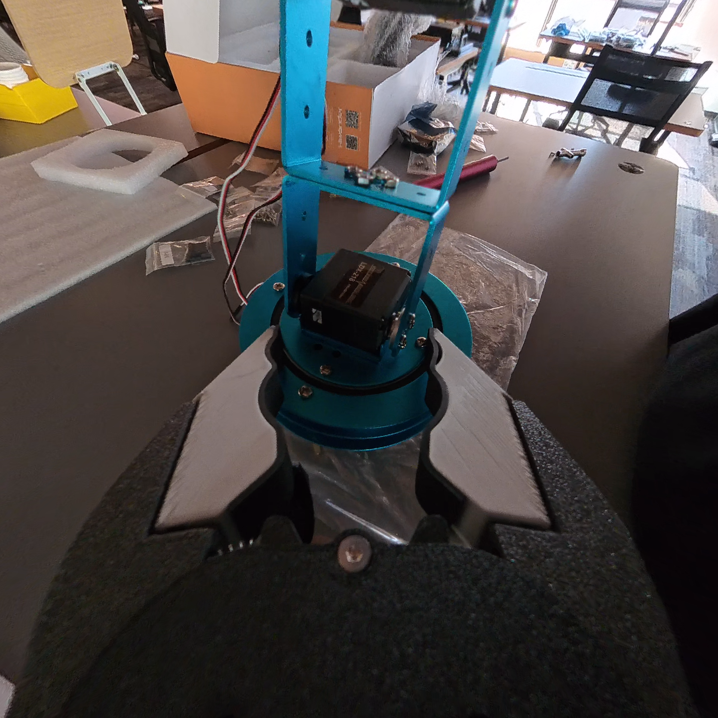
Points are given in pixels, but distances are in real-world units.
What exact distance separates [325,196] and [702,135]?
574.8 cm

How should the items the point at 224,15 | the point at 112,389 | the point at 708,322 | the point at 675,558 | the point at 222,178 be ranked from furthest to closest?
the point at 224,15 > the point at 222,178 > the point at 708,322 > the point at 112,389 > the point at 675,558

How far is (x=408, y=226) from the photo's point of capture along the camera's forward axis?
13.32 inches

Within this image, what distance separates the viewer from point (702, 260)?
2.136 m

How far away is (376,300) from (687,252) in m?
3.229

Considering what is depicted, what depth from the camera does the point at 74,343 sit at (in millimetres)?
232

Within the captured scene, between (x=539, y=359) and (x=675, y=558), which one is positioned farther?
(x=539, y=359)

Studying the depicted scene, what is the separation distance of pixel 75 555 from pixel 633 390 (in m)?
0.316

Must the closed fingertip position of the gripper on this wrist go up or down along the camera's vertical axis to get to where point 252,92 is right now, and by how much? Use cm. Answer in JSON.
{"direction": "up", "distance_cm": 32.2}

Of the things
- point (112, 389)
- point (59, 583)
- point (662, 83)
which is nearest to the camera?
point (59, 583)

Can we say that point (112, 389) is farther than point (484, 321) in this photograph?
No

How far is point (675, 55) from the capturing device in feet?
8.151

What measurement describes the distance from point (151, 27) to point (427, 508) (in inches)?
157.28

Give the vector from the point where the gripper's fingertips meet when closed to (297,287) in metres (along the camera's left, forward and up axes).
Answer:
(0.027, -0.021, 0.017)

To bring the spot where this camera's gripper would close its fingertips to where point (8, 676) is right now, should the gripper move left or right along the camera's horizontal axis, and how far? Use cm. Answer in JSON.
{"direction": "left", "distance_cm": 15.4}

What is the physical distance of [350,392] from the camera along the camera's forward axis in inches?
5.05

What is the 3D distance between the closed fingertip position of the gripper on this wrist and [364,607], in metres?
0.119

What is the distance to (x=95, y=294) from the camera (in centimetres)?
26.2

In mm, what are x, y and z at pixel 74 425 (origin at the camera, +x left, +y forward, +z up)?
(186, 196, -43)

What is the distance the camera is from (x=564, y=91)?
1792 millimetres

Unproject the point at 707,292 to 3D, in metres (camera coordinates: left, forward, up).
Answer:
(-2.249, 1.945, 0.431)

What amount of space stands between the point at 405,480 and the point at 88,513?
0.182m

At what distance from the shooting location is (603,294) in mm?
292

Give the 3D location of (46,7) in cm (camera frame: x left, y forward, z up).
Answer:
(76.7, 74.1, 86.4)

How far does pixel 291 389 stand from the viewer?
12.7cm

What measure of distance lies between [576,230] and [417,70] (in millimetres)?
335

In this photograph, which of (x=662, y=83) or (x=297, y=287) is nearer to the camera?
(x=297, y=287)
